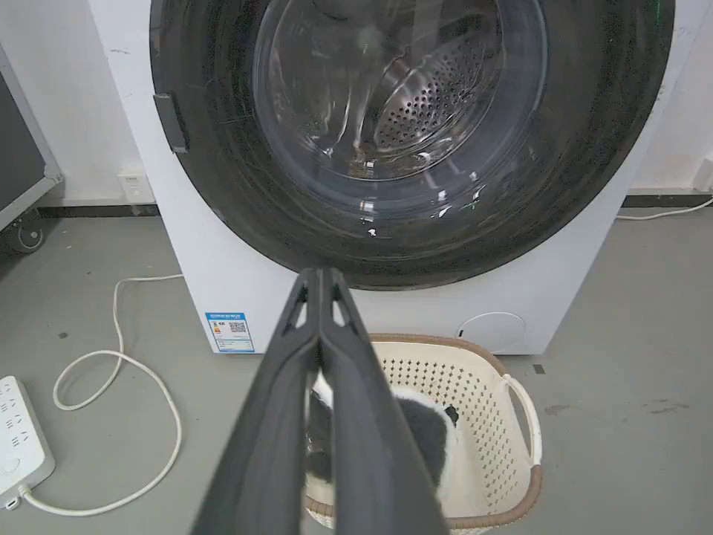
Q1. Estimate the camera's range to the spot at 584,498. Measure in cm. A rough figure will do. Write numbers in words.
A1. Fifty-three centimetres

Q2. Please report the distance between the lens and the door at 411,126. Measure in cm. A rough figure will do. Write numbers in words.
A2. Forty-five centimetres

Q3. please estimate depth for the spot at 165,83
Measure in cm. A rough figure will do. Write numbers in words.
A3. Thirty-four centimetres

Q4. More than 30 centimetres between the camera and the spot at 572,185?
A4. Yes

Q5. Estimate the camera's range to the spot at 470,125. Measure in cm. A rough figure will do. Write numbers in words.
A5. Forty-five centimetres

